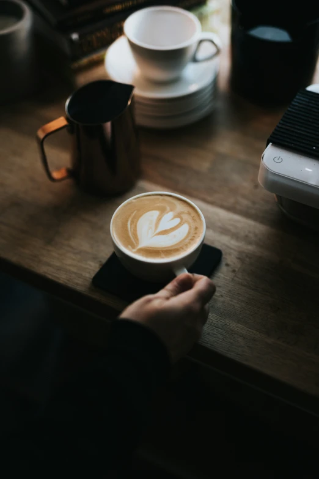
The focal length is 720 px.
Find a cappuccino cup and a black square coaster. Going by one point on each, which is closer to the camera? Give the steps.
Cappuccino cup: pixel (165, 41), depth ~ 95.7 cm
Black square coaster: pixel (141, 287), depth ~ 76.4 cm
Compare the depths: 76.4 < 95.7
Closer to the camera: black square coaster
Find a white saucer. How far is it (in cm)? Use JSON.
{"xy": [158, 91], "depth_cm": 90.7}
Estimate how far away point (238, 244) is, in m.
0.808
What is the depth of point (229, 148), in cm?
91.6
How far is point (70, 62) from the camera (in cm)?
97.6
